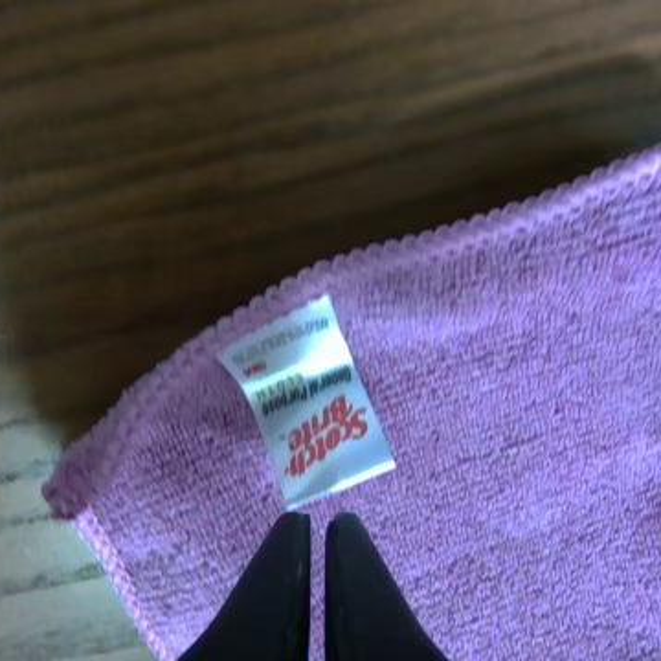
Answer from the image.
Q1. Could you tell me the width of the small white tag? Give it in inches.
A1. 0.8

